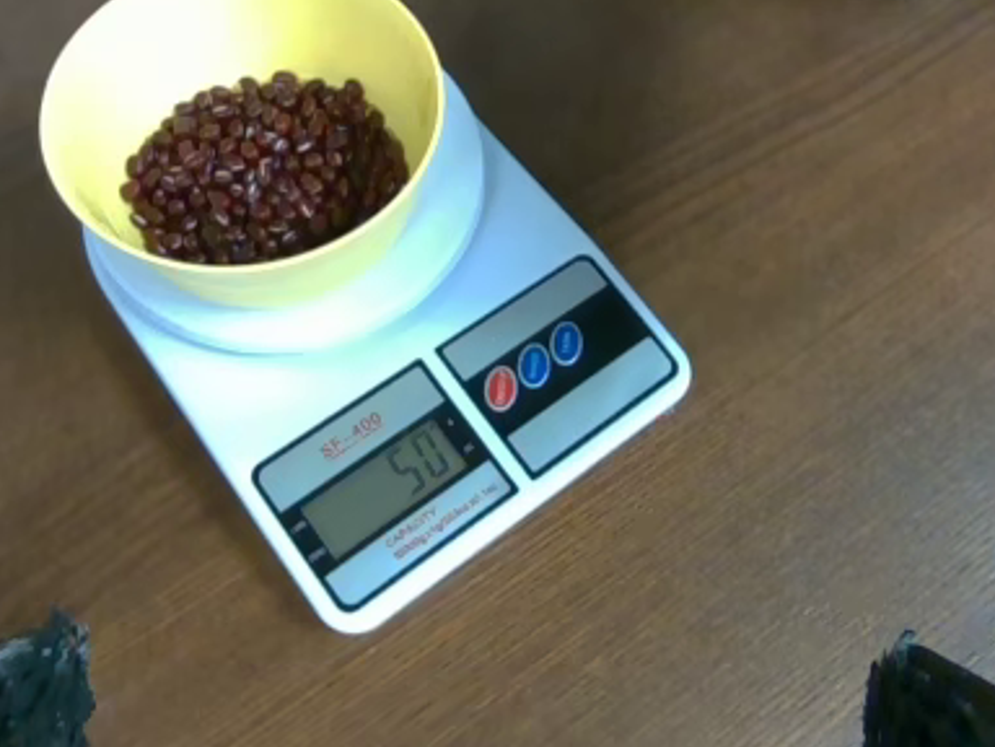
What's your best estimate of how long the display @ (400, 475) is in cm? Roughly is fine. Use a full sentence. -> The longest visible dimension of the display @ (400, 475) is 5 cm.
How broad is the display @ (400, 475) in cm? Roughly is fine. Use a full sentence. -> Measured across, the display @ (400, 475) comes to 2 cm.
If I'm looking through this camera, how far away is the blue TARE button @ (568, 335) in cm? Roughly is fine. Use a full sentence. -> From the viewpoint of this photo, the blue TARE button @ (568, 335) is 30 cm away.
